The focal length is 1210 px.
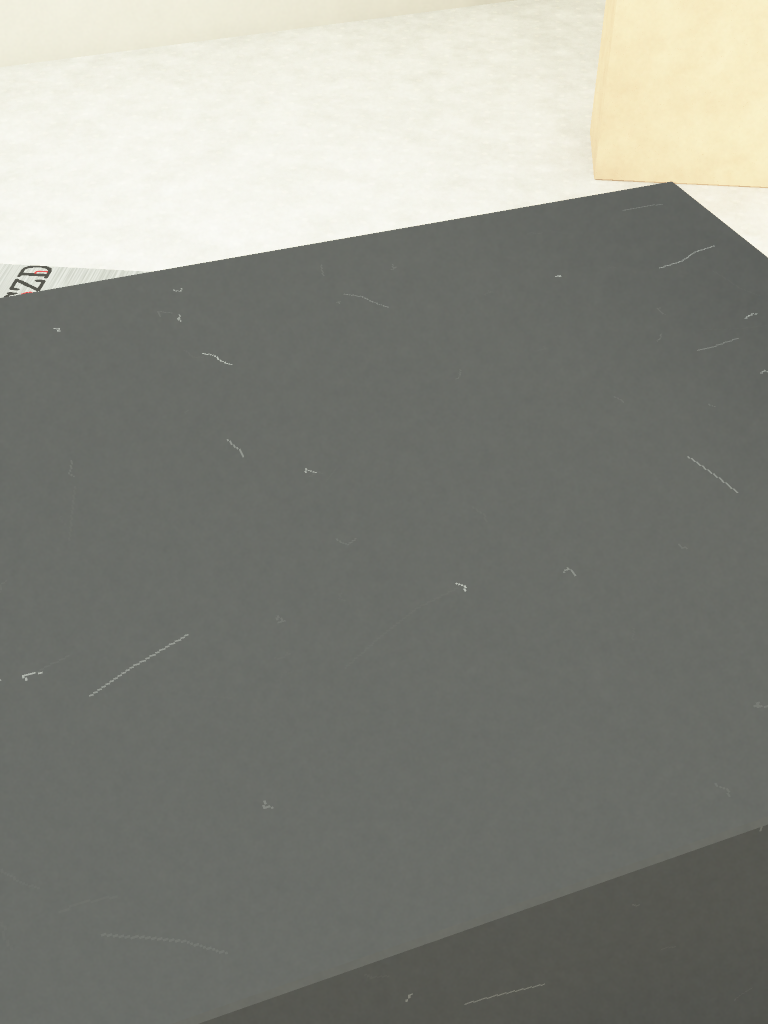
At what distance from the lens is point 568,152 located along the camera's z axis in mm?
2407

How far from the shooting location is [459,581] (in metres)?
0.218

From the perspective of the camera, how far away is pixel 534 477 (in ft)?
0.791

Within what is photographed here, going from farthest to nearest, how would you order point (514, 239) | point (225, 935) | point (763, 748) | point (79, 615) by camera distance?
point (514, 239)
point (79, 615)
point (763, 748)
point (225, 935)

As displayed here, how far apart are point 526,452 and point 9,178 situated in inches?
89.32

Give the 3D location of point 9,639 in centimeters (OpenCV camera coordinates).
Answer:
(-6.4, 2.2, 20.7)

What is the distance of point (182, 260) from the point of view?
2.065 meters

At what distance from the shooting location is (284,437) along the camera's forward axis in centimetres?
25.1

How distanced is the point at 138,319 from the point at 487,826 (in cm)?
15.8

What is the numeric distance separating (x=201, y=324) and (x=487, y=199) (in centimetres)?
204.9

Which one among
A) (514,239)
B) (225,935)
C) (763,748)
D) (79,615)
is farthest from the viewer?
(514,239)

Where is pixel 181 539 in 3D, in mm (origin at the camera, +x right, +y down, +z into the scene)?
(-38, 5, 226)

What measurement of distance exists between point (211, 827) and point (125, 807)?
0.014 metres

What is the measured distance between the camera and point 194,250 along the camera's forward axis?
2.092 metres

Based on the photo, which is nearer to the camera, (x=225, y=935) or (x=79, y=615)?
(x=225, y=935)

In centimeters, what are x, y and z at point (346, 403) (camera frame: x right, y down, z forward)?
(-0.8, -2.3, 26.0)

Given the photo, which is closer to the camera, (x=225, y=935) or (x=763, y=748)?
(x=225, y=935)

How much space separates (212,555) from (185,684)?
3.1cm

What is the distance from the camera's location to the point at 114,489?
0.237 m

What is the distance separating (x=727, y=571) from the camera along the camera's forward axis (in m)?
0.221

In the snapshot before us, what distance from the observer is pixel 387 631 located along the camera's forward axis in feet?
0.685

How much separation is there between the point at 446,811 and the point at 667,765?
0.036 m
